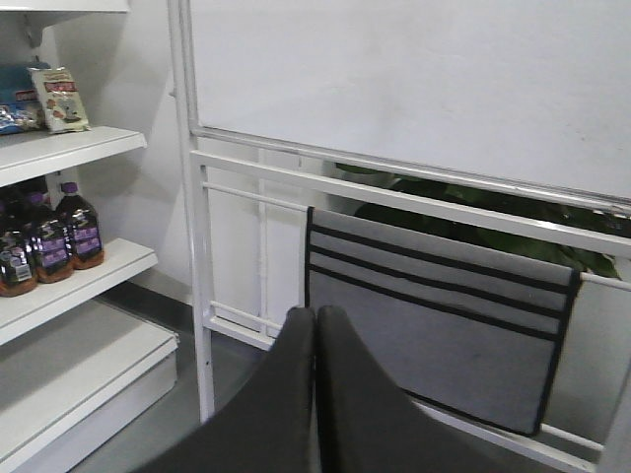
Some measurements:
Pixel (504, 21) appears at a camera distance of 568 mm.
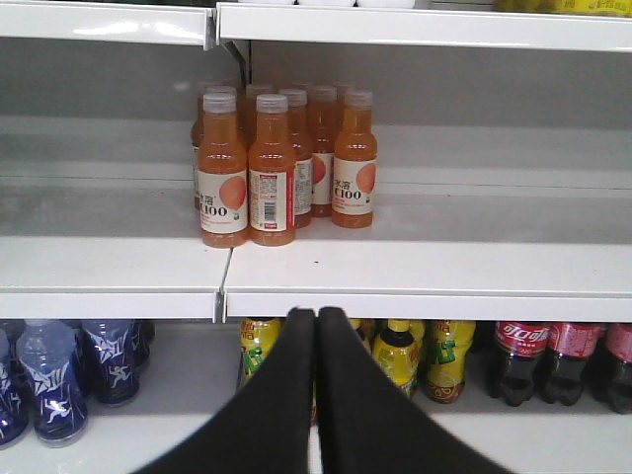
Pixel (182, 434) appears at a camera distance of 741 mm.
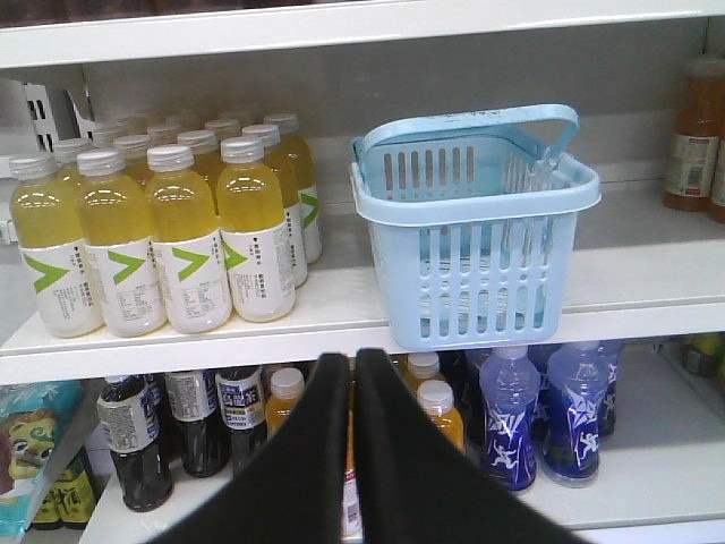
Pixel (59, 253) appears at a camera distance of 538 mm.
